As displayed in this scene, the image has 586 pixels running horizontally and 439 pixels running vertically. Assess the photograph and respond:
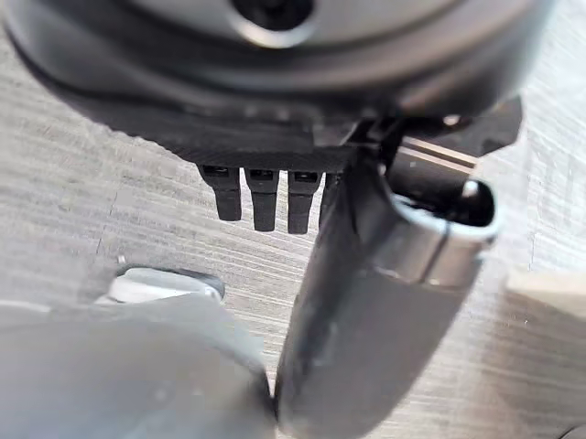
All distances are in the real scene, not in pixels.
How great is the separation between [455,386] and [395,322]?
875 mm

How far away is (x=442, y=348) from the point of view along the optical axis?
747mm

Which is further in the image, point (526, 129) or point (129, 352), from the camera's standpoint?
point (526, 129)

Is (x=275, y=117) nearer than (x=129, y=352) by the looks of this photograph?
Yes

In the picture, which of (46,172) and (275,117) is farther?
(46,172)

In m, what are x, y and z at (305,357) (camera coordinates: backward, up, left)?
(-0.094, -0.043, 0.000)

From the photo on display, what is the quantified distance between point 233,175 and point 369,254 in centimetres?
7.9

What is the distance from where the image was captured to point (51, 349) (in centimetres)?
13.0

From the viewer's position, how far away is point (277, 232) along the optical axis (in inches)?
25.58

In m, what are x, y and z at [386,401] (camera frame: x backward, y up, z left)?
(-0.102, -0.063, -0.029)

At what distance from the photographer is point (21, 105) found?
0.515m

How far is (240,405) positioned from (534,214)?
1.113m

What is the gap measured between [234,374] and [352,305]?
11.9cm

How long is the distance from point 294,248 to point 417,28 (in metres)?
0.619

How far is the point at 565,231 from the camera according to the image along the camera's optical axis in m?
0.959

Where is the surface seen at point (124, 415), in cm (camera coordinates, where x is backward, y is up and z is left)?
(-11.5, -7.7, 7.5)

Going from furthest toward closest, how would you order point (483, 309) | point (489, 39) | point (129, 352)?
1. point (483, 309)
2. point (129, 352)
3. point (489, 39)

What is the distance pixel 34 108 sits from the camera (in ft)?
1.714

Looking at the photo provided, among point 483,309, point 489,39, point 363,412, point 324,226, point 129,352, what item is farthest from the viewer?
point 483,309

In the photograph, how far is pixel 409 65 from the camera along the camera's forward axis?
4.9 centimetres

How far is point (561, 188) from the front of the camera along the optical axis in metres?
0.981

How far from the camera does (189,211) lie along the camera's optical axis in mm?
595

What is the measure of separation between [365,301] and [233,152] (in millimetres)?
54
